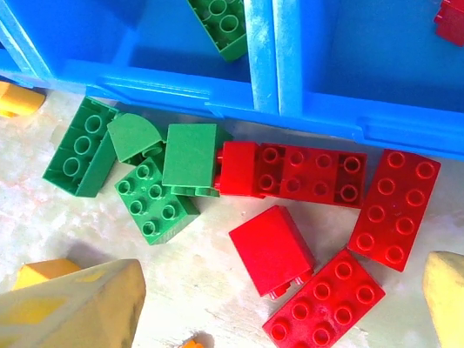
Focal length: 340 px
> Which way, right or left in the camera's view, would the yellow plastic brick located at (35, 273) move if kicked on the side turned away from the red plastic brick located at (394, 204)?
Right
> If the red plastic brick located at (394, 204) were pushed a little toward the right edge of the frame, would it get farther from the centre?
Yes
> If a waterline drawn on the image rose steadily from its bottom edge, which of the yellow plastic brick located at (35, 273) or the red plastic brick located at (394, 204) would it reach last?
The red plastic brick
